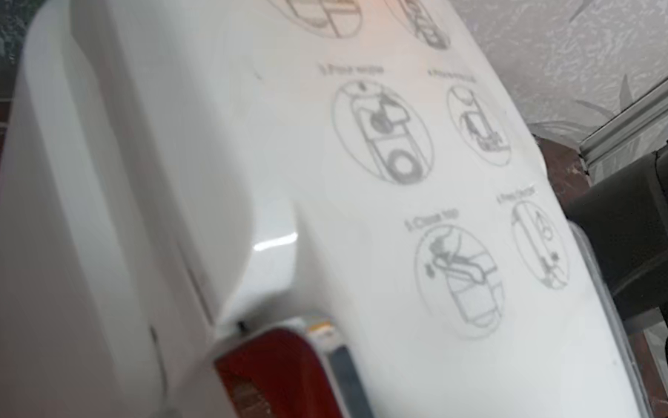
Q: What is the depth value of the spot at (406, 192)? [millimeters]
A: 105 mm.
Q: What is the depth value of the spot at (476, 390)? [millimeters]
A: 84 mm.
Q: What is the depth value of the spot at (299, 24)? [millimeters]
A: 114 mm.
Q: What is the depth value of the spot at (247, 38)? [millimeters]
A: 107 mm.
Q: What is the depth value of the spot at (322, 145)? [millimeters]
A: 101 mm.
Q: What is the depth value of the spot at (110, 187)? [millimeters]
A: 118 mm.
